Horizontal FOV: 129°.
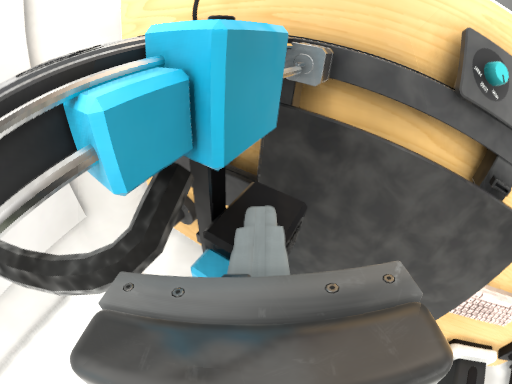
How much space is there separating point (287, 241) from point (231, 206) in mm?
53

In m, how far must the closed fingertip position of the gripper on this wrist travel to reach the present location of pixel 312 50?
0.169

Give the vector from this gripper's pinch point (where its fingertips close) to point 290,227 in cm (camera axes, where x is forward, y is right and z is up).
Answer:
(1.1, 2.3, -0.8)

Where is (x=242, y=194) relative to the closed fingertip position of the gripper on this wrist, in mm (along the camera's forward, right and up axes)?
(34, -16, 17)

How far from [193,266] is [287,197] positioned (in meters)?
0.099

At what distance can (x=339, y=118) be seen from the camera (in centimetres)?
29.7

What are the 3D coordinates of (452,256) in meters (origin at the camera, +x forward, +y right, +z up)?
(0.212, 0.260, -0.085)

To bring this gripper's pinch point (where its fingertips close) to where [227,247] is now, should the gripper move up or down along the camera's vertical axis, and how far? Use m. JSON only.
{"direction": "down", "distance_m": 0.020}

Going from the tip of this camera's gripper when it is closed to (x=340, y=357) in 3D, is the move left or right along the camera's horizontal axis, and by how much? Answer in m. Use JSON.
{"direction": "right", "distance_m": 0.016}

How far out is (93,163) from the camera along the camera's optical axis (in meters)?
0.063

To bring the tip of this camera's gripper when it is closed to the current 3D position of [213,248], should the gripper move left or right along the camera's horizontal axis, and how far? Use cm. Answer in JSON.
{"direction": "left", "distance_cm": 3.6}

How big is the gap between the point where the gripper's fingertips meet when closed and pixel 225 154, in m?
0.071

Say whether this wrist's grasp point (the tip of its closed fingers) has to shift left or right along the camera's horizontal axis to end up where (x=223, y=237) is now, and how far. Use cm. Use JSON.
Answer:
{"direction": "left", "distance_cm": 2.7}

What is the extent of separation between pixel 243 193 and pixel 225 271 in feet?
0.238

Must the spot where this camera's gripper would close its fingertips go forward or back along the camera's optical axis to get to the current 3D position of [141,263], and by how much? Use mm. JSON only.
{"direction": "back", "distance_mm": 59}

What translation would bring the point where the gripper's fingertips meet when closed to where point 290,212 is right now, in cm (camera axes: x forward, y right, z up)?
(2.2, 2.4, 0.2)

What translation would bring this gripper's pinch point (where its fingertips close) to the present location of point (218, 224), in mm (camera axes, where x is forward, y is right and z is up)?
(6, -32, -5)

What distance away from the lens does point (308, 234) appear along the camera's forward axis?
330 millimetres

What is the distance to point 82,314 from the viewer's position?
1.739 feet

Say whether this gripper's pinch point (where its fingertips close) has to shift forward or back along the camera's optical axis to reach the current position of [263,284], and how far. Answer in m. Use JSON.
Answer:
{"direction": "back", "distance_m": 0.092}
